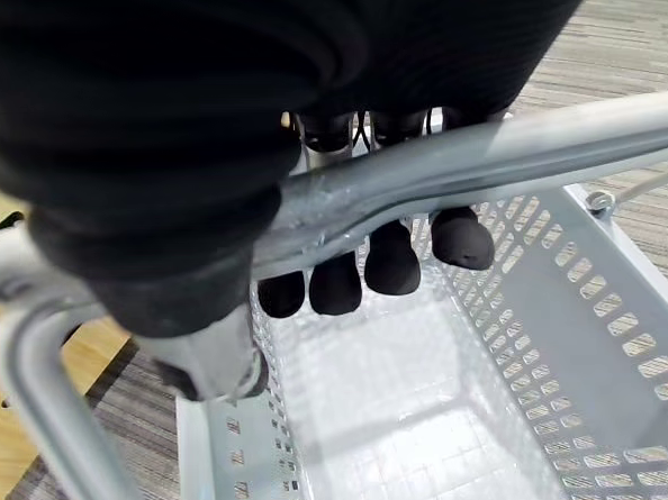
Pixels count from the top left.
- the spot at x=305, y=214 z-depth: 0.08 m.
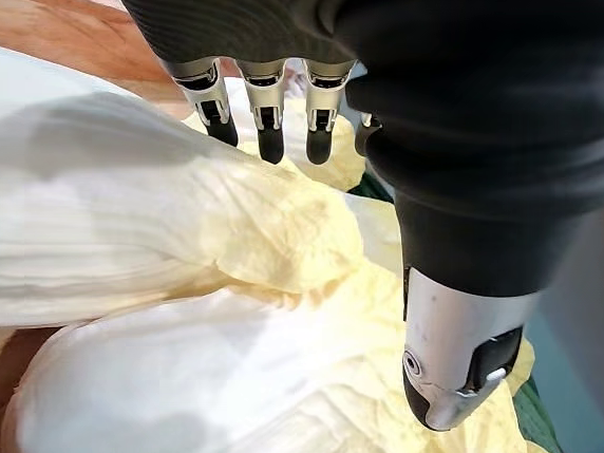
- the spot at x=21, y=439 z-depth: 0.10 m.
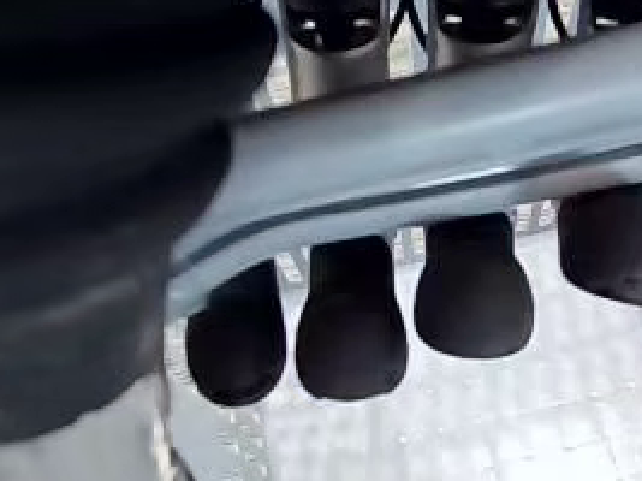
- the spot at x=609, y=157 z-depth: 0.09 m.
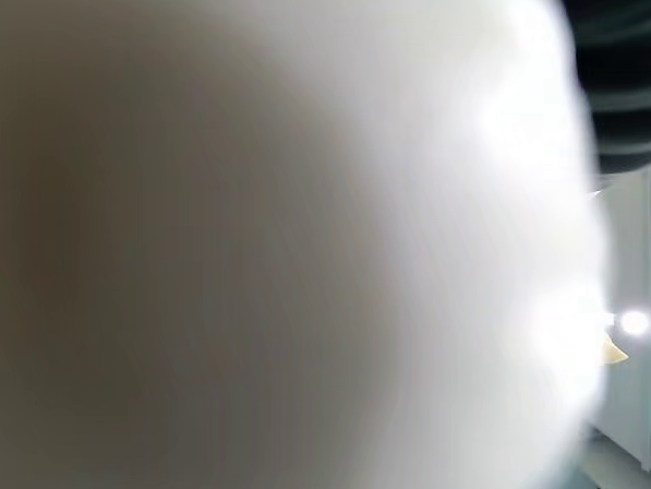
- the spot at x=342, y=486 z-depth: 0.07 m.
